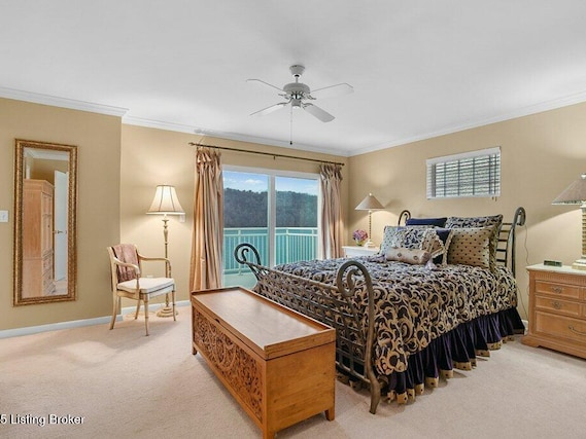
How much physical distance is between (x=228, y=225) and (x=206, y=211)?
1.76 ft

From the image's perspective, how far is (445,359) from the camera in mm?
2527

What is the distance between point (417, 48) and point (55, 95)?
3.64m

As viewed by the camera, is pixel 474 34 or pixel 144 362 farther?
pixel 144 362

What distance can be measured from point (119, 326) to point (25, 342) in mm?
842

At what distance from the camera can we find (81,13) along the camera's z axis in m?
2.10

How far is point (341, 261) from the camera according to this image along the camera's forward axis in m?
3.55

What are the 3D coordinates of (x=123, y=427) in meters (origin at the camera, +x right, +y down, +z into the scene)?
(-1.04, 1.27, 1.98)

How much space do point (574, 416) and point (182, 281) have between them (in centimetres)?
430

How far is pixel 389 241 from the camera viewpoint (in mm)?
3910

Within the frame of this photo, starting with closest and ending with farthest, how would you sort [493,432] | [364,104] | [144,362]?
[493,432] → [144,362] → [364,104]

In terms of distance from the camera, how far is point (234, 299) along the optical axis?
288 centimetres

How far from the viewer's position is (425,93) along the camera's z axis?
10.9ft

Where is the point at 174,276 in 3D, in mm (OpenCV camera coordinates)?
(-1679, 804, 4606)

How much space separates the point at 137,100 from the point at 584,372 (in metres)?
4.97

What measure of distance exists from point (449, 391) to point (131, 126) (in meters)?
4.53

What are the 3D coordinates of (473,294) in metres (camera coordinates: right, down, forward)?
(1.58, 0.66, 2.82)

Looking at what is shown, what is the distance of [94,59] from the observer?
2687 millimetres

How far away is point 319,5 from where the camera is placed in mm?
1971

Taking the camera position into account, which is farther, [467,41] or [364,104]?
[364,104]

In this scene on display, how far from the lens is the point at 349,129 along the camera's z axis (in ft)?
15.4

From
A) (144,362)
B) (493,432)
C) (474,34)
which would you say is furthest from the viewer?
(144,362)
